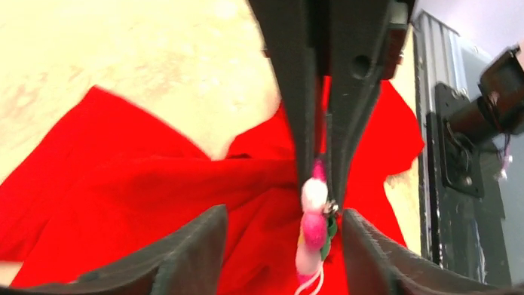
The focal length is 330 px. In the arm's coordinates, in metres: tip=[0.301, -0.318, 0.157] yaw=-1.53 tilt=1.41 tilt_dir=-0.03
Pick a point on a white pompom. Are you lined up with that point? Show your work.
White pompom: at (314, 188)
Spot straight below the gripper: (219, 276)
Error right in the image ≈ 0.011 m
Error up in the image ≈ 0.012 m
Image right, in the arm's axes = (cos(yaw), sin(yaw)) = (cos(-1.53), sin(-1.53)) = (0.041, -0.999)
Image up, in the arm's axes = (-sin(yaw), cos(yaw)) = (0.999, 0.041)
Move = error right * image right + error up * image up = 0.011 * (0.041, -0.999) + 0.012 * (0.999, 0.041) = (0.012, -0.010) m
Target = tip + move = (0.301, -0.318) + (0.012, -0.010) = (0.313, -0.328) m
Distance to move = sqrt(0.012^2 + (-0.010)^2) = 0.016 m
Lined up (within 0.02 m)? 0.016 < 0.02, so yes
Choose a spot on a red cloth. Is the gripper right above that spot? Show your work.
Red cloth: at (114, 181)
Spot straight below the gripper: (219, 276)
Error right in the image ≈ -0.088 m
Error up in the image ≈ 0.052 m
Image right, in the arm's axes = (cos(yaw), sin(yaw)) = (cos(-1.53), sin(-1.53)) = (0.041, -0.999)
Image up, in the arm's axes = (-sin(yaw), cos(yaw)) = (0.999, 0.041)
Move = error right * image right + error up * image up = -0.088 * (0.041, -0.999) + 0.052 * (0.999, 0.041) = (0.048, 0.090) m
Target = tip + move = (0.301, -0.318) + (0.048, 0.090) = (0.349, -0.228) m
Distance to move = sqrt(0.048^2 + 0.090^2) = 0.102 m
Lined up (within 0.02 m)? 0.102 >= 0.02, so no
